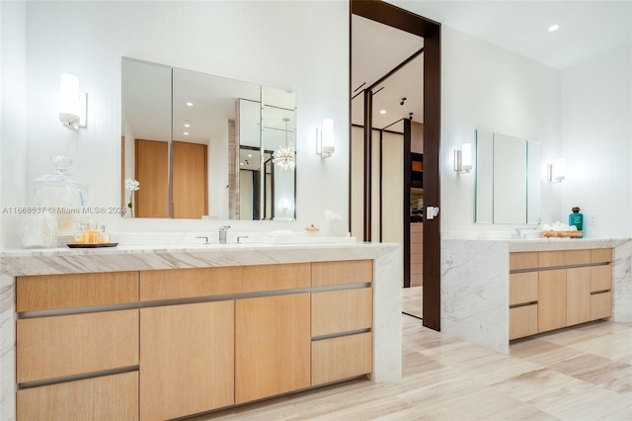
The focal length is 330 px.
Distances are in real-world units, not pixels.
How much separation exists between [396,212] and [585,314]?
294 centimetres

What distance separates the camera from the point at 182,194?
7.04ft

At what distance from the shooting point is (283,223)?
2414mm

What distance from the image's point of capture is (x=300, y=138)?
2.50 meters

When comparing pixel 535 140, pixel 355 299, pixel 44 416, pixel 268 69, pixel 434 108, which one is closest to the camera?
pixel 44 416

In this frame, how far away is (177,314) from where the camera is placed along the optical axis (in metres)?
1.57

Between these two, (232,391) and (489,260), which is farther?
(489,260)

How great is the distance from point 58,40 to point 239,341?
1973 mm

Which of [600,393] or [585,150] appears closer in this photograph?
[600,393]

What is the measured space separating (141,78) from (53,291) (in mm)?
1354

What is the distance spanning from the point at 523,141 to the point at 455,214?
4.55ft

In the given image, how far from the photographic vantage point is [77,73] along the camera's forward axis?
1.89 meters

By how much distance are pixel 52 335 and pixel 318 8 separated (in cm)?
270

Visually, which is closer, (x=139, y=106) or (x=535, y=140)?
(x=139, y=106)

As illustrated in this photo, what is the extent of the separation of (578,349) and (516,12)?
9.84 ft

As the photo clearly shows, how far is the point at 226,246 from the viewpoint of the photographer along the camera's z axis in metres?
1.73

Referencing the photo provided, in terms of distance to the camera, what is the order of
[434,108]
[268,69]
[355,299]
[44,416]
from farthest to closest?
[434,108] → [268,69] → [355,299] → [44,416]

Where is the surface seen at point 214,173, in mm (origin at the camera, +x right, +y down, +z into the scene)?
(-698, -255, 2250)

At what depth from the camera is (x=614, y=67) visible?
12.0 feet

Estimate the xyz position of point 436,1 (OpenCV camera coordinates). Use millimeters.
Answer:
(1062, -1833, 2863)

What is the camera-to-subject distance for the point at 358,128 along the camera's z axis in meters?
5.45

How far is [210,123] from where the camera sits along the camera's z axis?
88.6 inches

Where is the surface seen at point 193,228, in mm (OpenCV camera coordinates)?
(-810, 120, 2150)
